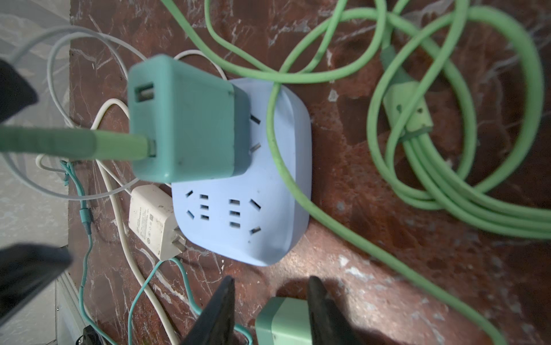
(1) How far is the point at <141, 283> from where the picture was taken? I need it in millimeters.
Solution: It's 239 mm away.
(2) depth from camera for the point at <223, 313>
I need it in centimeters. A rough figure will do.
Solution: Roughly 7 cm.
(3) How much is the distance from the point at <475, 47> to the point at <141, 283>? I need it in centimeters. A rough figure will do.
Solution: Close to 34 cm.
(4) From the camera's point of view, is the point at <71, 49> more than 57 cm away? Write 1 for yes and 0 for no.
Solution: 0
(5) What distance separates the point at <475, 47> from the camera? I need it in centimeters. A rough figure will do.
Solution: Close to 8 cm.
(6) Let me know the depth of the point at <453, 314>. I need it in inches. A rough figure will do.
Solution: 4 in from the camera.
